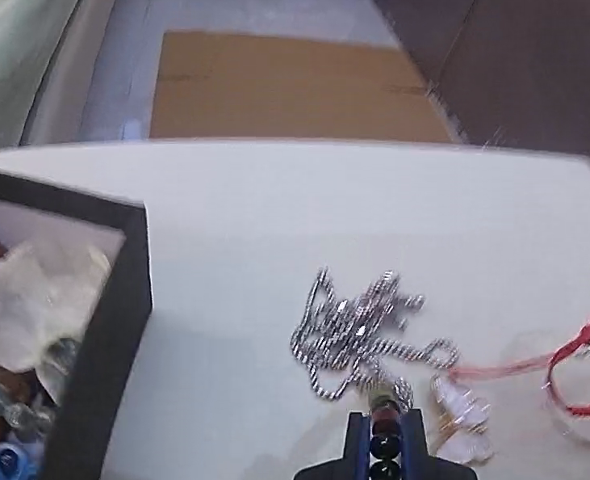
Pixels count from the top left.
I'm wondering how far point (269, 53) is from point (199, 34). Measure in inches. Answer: 8.3 inches
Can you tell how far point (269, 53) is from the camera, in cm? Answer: 122.9 centimeters
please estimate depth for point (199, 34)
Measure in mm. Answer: 1253 millimeters
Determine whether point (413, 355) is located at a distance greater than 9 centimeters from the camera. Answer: Yep
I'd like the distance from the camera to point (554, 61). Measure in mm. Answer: 802 millimeters
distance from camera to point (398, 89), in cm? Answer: 122.1 centimeters
